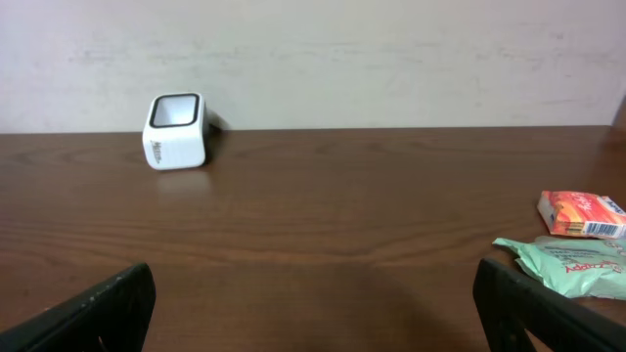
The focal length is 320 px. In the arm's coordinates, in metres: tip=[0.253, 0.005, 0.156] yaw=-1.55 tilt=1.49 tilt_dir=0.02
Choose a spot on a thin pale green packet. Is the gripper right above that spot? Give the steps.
Thin pale green packet: at (577, 267)
Where the gripper would land: below the image
Offset right in the image ≈ 0.240 m
Offset up in the image ≈ 0.149 m
Image right, in the arm's axes = (cos(yaw), sin(yaw)) = (cos(-1.55), sin(-1.55)) = (0.021, -1.000)
Image up, in the arm's axes = (-sin(yaw), cos(yaw)) = (1.000, 0.021)
Move = offset right · image right + offset up · image up = 0.240 · (0.021, -1.000) + 0.149 · (1.000, 0.021) = (0.154, -0.237) m
Target = tip + move = (0.253, 0.005) + (0.154, -0.237) = (0.407, -0.232) m
Distance to move = √(0.154² + (-0.237)²) = 0.283 m
Lined up (within 0.02 m)? 0.283 ≥ 0.02, so no
